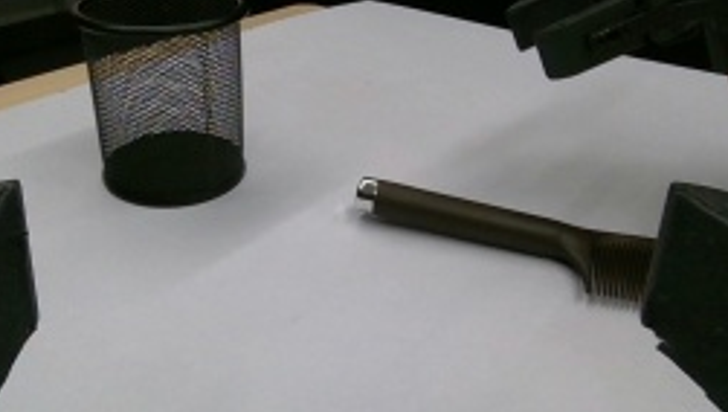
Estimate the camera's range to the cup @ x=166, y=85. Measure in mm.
297
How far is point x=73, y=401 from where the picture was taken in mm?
219
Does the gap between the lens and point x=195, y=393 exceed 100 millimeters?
Yes
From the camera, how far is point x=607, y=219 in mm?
355
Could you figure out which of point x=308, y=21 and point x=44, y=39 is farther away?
point x=44, y=39
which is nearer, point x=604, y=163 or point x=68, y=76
point x=604, y=163
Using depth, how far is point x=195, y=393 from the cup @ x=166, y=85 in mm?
149
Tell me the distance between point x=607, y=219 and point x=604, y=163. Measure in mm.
67
